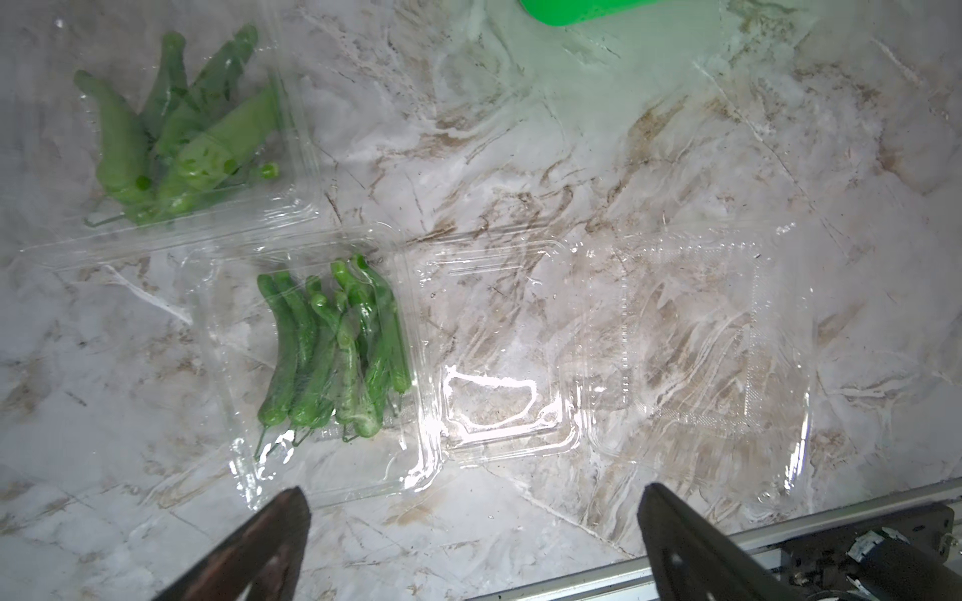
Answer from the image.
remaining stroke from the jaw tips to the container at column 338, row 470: 14.0 centimeters
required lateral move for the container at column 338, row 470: left
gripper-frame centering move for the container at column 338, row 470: 11.8 centimeters left; 15.9 centimeters down
